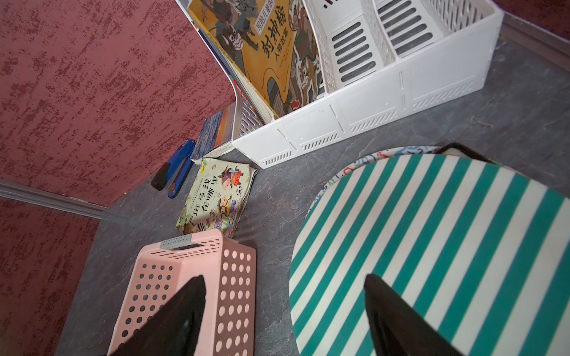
Query: Given the gripper's current pointing direction, how far ahead of the fingertips is the striped plate at 458,229?
[A] 0.080 m
[B] 0.289 m
[C] 0.152 m
Result: [A] 0.080 m
Query: Do we move right or left to line up with the striped plate at 458,229?
[A] left
[B] right
Result: [B] right
